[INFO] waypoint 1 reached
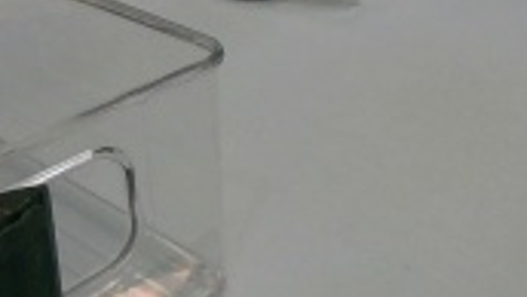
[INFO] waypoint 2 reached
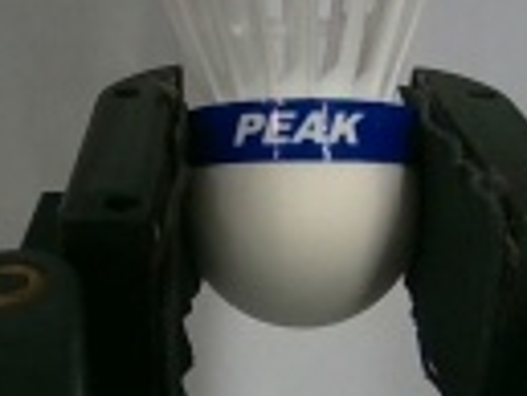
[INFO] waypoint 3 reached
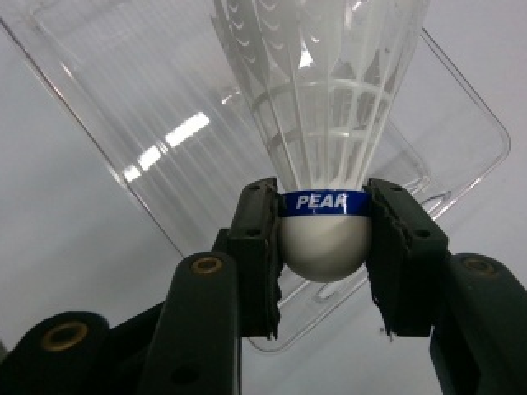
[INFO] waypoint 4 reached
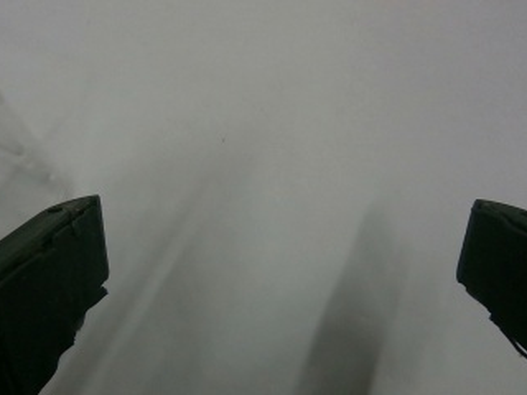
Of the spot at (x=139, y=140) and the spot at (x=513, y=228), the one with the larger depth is the spot at (x=139, y=140).
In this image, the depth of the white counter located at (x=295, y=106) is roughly 16 centimetres.
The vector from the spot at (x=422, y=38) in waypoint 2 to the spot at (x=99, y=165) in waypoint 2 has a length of 13 centimetres.
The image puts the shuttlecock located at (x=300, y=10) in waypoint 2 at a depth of 8 centimetres.
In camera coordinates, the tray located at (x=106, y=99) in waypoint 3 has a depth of 23 centimetres.
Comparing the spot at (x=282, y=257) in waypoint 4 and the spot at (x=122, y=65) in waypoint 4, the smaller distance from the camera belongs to the spot at (x=282, y=257) in waypoint 4.
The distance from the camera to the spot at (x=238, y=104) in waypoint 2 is 8 centimetres.
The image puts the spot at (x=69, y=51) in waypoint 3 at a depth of 24 centimetres.
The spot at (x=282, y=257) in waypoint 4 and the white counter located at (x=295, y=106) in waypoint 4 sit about 7 centimetres from each other.
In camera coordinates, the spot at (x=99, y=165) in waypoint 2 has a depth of 8 centimetres.
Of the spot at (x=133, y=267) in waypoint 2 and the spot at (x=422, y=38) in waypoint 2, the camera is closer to the spot at (x=133, y=267) in waypoint 2.
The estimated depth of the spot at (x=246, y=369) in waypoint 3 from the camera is 22 centimetres.
